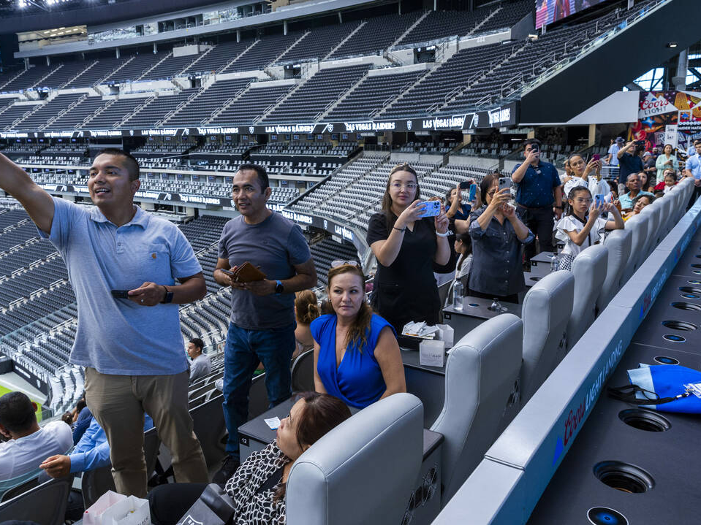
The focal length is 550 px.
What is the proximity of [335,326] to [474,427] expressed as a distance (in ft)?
3.25

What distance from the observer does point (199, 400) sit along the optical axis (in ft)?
15.5

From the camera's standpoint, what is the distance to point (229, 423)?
135 inches

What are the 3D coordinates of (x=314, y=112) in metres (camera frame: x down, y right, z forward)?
(-7.14, -1.71, 25.96)

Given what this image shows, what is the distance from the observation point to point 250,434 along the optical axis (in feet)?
7.98

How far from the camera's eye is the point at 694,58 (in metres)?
21.9

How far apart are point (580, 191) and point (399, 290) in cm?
250

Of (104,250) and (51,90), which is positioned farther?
(51,90)

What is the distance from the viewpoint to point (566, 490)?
1.60m

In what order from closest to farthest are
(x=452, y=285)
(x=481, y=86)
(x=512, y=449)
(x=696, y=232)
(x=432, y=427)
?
(x=512, y=449)
(x=432, y=427)
(x=452, y=285)
(x=696, y=232)
(x=481, y=86)

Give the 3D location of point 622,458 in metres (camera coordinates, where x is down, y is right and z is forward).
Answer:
(0.61, 0.85, 1.72)

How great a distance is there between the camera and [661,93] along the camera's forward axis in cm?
1738

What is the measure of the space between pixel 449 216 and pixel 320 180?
19819mm

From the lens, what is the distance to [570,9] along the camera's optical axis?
64.8 feet

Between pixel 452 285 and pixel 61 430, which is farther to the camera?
pixel 452 285

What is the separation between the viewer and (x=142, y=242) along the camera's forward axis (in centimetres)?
246

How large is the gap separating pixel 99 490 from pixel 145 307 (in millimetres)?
1318

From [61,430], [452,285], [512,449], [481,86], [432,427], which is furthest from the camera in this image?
[481,86]

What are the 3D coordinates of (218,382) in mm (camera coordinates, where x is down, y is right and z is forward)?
(1125, -1244, 5117)

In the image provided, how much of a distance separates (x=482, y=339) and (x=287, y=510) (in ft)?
3.18

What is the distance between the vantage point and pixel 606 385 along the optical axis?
224 cm

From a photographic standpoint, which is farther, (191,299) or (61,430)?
(61,430)

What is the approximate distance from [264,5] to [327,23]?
15.4ft
